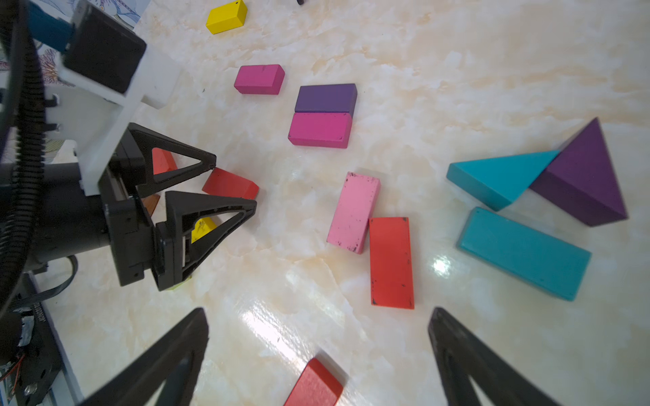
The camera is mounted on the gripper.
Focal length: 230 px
Compared with the jaws, the purple wooden triangle located at (584, 176) is off to the right.
The separation between the fingertips and the pale pink wooden brick located at (353, 211) measures 11 centimetres.
The TCP reaches the flat purple wooden brick located at (326, 98) after a tool-frame translation of 1 centimetre to the right, 7 centimetres up and 18 centimetres forward.
The Euclidean distance from the gripper fingertips to the flat magenta wooden brick located at (320, 129) is 17 centimetres.
For the TCP to aim directly at the teal wooden triangle located at (499, 179), the required in-plane correction is 11 centimetres to the right and 3 centimetres up.
The side-to-side move that centers the gripper on the flat red wooden brick located at (391, 262) is 5 centimetres to the right.
Seen from the wrist camera, the purple wooden triangle located at (584, 176) sits off the gripper axis vertically, at 4 centimetres up.
The flat red wooden brick located at (391, 262) lies ahead of the gripper tips, along the gripper axis, by 7 centimetres.
